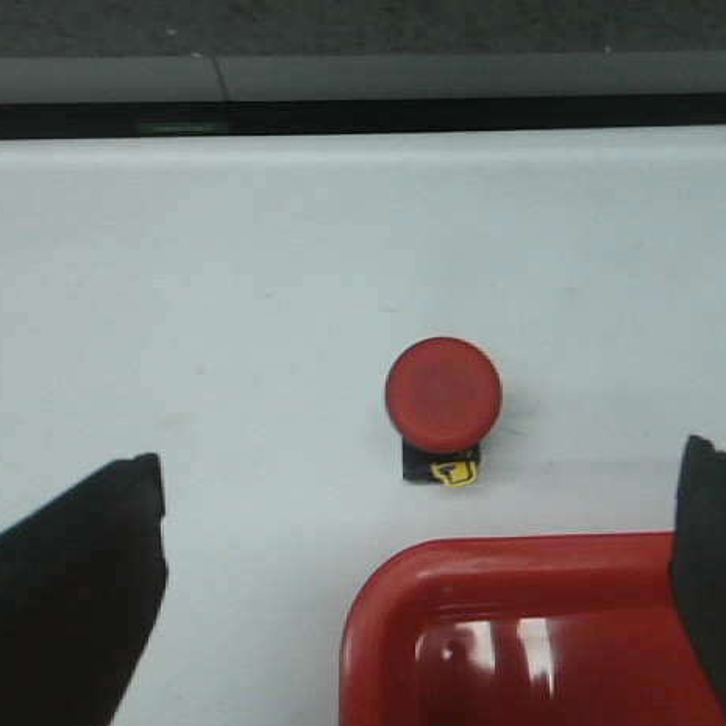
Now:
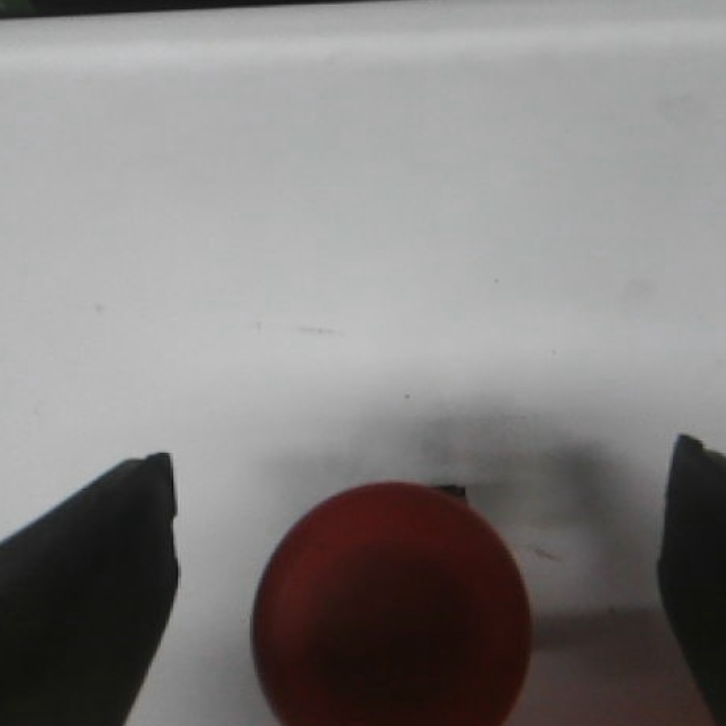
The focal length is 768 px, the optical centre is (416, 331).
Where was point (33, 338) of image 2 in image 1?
[229, 310]
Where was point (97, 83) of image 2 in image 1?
[266, 173]
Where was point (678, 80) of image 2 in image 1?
[595, 179]
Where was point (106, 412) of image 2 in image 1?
[270, 351]
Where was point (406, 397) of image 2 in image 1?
hidden
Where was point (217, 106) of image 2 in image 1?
[333, 187]
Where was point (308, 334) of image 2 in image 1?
[383, 312]
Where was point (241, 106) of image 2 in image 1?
[347, 188]
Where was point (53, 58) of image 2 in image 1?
[241, 159]
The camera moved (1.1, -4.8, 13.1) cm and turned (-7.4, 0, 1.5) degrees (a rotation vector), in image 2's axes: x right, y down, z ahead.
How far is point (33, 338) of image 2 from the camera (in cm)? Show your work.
Same point in image 1: (229, 310)
Lens distortion: small
Without the rotation = (229, 310) rotated by (7.4, 0, -1.5) degrees = (225, 215)
Disparity in x = 225 - 33 = 192 px
Pixels from centre = 225 - 416 = -191 px
Depth = (focal length * move right - pixels from centre * move ahead) / disparity = (768 * 1.1 - (-191) * 13.1) / 192 = (844.8 - (-2502.1)) / 192 = 3346.9 / 192 = 17.4 cm
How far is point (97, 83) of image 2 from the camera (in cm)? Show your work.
Same point in image 1: (266, 173)
Lens distortion: small
Without the rotation = (266, 173) rotated by (7.4, 0, -1.5) degrees = (255, 70)
Disparity in x = 255 - 97 = 158 px
Pixels from centre = 255 - 416 = -161 px
Depth = (focal length * move right - pixels from centre * move ahead) / disparity = (768 * 1.1 - (-161) * 13.1) / 158 = (844.8 - (-2109.1)) / 158 = 2953.9 / 158 = 18.7 cm
